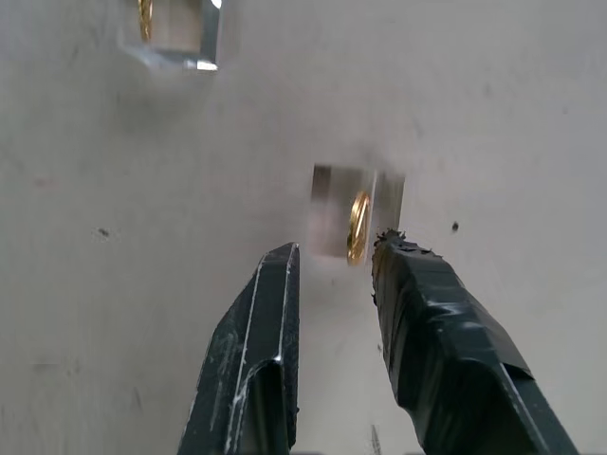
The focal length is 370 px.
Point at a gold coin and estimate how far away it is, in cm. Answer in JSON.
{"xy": [358, 213], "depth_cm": 12.1}
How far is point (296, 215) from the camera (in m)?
0.129
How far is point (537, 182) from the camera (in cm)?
12.5
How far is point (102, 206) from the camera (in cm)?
13.7
